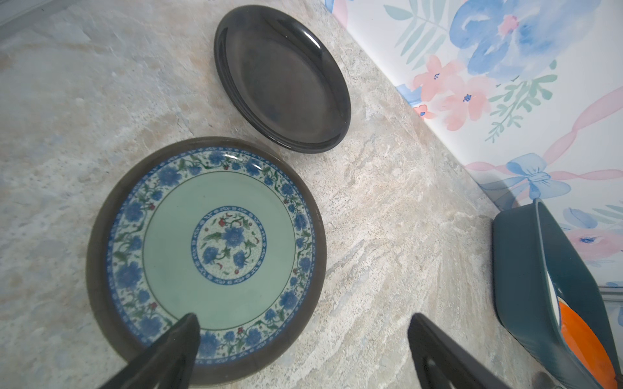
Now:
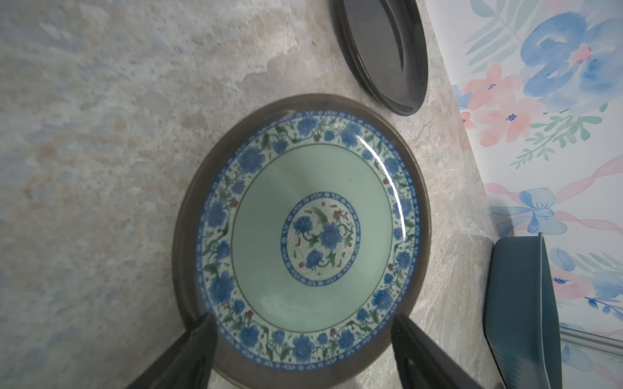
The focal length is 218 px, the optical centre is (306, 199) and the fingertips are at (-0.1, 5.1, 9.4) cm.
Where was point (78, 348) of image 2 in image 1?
out of view
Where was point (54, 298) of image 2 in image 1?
out of view
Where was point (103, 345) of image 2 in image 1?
out of view
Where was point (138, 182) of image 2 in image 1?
[40, 323]
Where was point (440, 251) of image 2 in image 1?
[415, 258]
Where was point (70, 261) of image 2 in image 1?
out of view
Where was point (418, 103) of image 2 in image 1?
[343, 129]
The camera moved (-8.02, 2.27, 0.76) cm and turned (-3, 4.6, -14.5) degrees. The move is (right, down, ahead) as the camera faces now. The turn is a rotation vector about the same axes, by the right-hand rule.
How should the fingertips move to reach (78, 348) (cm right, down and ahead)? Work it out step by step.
In image 1: out of view, so can't triangulate
Depth ≈ 7.7 cm
Right of the camera ≈ -8.1 cm
Down from the camera ≈ 4.9 cm
From the fingertips = (right, down, depth) - fingertips = (-8.1, 4.9, 7.7) - (-0.1, 5.1, 9.4) = (-8.0, -0.2, -1.7) cm
If I closed now, would that point be between the fingertips? no
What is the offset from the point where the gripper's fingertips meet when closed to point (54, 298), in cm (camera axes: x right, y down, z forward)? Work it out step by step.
In image 1: out of view, so can't triangulate
Depth ≈ 7.5 cm
Right of the camera ≈ -8.7 cm
Down from the camera ≈ 3.2 cm
From the fingertips = (right, down, depth) - fingertips = (-8.7, 3.2, 7.5) - (-0.1, 5.1, 9.4) = (-8.6, -1.9, -1.9) cm
If I closed now, would that point be between the fingertips? no
